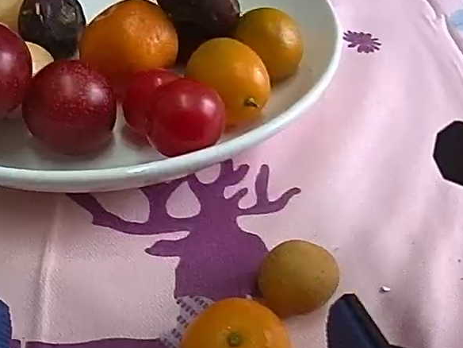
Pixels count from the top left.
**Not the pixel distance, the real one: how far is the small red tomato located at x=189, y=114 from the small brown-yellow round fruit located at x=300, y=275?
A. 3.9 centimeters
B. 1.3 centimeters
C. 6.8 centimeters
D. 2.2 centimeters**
C

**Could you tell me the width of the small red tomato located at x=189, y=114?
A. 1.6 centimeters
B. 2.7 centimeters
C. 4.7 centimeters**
B

